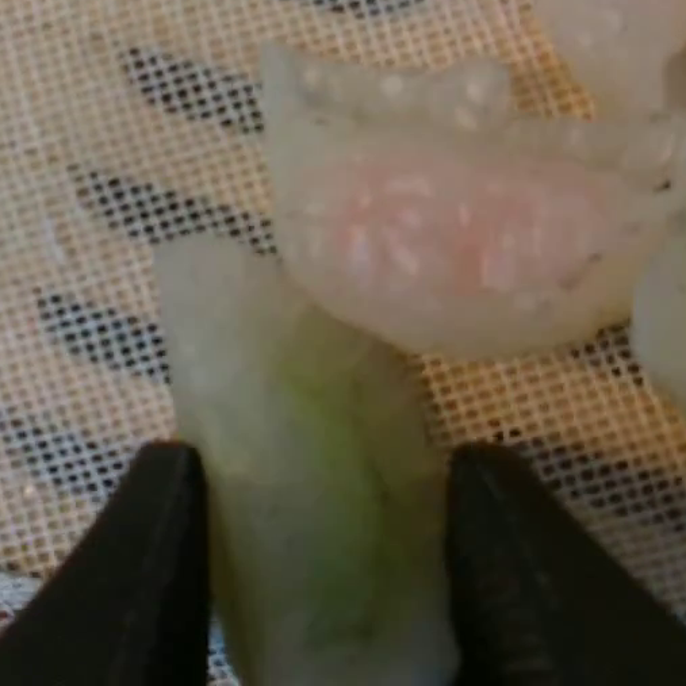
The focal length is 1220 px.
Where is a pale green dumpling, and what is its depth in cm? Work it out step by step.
Pixel: (299, 389)
Edge pixels: (204, 476), (437, 443)
Size in pixels = √((437 − 204)² + (476 − 443)²) = 235 px
Real size ≈ 2.2 cm
Depth = focal length × real size ÷ size in pixels = 1220 × 2.2 ÷ 235 = 11.4 cm
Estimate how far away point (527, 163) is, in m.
0.108
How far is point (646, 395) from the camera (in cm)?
11.5
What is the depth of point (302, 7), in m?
0.124
